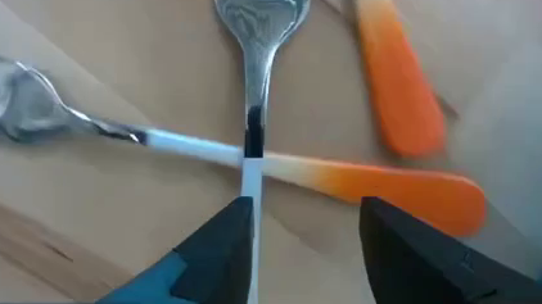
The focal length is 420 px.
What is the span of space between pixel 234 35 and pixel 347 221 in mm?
63

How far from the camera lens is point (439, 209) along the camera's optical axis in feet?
0.410

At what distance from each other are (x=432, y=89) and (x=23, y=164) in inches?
4.61

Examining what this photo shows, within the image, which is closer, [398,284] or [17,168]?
[398,284]

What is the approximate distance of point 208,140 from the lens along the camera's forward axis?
0.118 metres

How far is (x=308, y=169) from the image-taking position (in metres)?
0.121

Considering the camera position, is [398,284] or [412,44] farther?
[412,44]

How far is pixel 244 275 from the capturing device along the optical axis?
0.090 m

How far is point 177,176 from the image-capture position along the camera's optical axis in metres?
0.119

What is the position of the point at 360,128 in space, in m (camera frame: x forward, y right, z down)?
(0.121, 0.026, -0.007)

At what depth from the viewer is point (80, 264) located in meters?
0.120

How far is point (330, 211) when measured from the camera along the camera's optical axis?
0.124m

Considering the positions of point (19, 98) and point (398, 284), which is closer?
point (398, 284)

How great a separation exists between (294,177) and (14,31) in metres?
0.085

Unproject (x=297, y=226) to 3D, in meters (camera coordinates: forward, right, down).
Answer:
(0.124, 0.008, 0.022)

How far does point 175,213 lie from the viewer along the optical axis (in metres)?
0.120

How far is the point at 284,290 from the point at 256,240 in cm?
1.8

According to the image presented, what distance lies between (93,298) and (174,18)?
0.083 metres

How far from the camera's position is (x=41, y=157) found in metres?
0.115

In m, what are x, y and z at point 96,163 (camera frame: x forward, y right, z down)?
(0.116, -0.048, 0.003)

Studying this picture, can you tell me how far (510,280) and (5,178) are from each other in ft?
0.399
